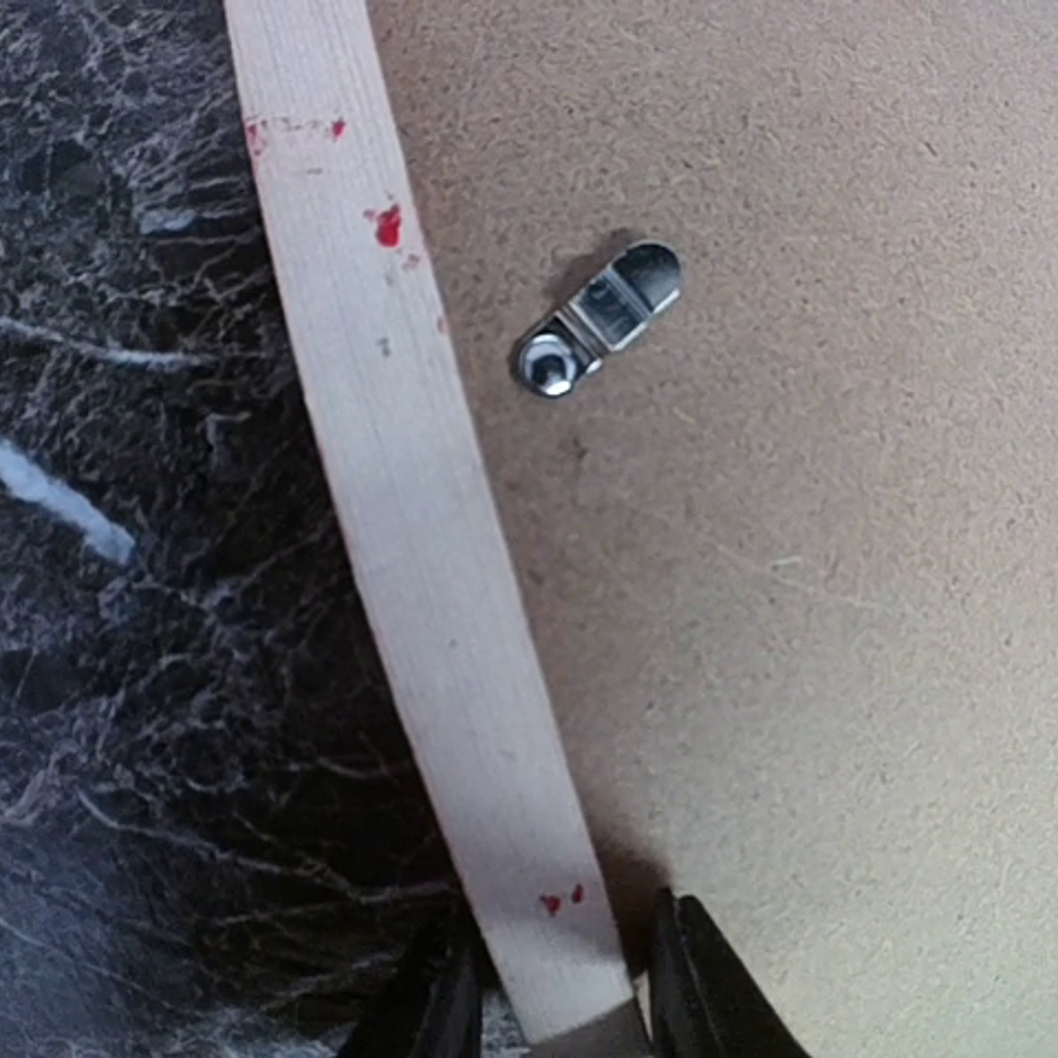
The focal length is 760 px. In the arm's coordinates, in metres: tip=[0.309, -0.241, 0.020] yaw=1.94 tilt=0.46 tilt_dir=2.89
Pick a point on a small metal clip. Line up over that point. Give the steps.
Small metal clip: at (613, 309)
Where the gripper would land: (565, 932)
Offset right in the image ≈ 0.007 m
Offset up in the image ≈ 0.081 m
Image right, in the arm's axes = (cos(yaw), sin(yaw)) = (cos(1.94), sin(1.94)) = (-0.361, 0.933)
Image up, in the arm's axes = (-sin(yaw), cos(yaw)) = (-0.933, -0.361)
Move = offset right * image right + offset up * image up = 0.007 * (-0.361, 0.933) + 0.081 * (-0.933, -0.361) = (-0.078, -0.023) m
Target = tip + move = (0.309, -0.241) + (-0.078, -0.023) = (0.231, -0.264) m
Length of the move = sqrt((-0.078)^2 + (-0.023)^2) = 0.081 m
Lined up already (within 0.02 m)? 0.081 >= 0.02, so no
